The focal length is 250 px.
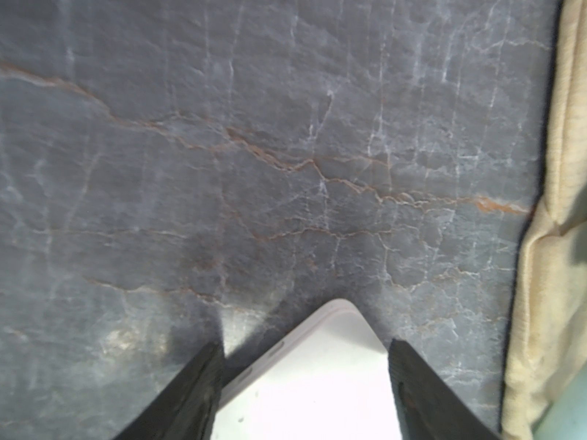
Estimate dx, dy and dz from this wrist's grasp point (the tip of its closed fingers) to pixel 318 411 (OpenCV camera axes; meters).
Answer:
(0.007, 0.025, 0.007)

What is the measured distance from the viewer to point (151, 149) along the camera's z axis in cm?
8.0

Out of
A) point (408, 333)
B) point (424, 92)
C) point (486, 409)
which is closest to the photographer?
point (424, 92)

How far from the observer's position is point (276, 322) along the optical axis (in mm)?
101

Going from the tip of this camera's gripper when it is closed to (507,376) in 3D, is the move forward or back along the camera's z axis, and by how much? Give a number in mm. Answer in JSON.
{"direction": "forward", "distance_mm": 37}

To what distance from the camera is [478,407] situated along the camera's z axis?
139mm

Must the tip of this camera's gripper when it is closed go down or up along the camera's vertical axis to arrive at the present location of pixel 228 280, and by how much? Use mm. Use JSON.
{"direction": "up", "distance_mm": 28}

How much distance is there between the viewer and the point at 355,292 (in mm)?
106

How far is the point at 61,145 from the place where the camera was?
2.95 inches

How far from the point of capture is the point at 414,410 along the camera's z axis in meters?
0.07

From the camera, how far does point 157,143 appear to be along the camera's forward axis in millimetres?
80

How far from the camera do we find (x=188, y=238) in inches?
3.45

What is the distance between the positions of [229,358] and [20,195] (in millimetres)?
84

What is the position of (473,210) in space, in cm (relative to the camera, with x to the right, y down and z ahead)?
(8.2, -0.4, 11.0)

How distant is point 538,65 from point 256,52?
0.394 feet

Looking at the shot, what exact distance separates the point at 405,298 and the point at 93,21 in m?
0.14

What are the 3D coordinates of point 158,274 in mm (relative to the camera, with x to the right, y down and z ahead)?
(-47, 18, 88)

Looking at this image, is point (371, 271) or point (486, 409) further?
point (486, 409)

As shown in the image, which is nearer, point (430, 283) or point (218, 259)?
point (218, 259)

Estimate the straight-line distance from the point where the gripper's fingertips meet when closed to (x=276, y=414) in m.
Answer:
0.03

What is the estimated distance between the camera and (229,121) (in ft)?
0.27

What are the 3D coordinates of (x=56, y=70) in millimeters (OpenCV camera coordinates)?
(-66, -39, 71)

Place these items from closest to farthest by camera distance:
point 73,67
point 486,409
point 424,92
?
1. point 73,67
2. point 424,92
3. point 486,409

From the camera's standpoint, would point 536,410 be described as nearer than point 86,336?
No

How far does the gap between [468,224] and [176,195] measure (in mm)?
123

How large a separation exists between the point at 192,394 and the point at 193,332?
0.071 ft
